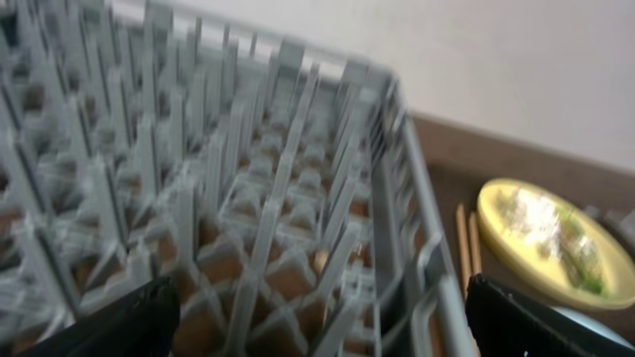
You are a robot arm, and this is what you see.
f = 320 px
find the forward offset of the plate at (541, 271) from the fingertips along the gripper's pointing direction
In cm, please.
19.5 cm.
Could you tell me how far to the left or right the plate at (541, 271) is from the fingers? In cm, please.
23.9 cm right.
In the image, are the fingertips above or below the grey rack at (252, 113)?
Below.
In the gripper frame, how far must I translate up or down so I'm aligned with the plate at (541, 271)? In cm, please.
16.9 cm down.
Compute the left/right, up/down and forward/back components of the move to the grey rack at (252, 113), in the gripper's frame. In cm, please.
8.2 cm left, 2.8 cm down and 31.3 cm forward.
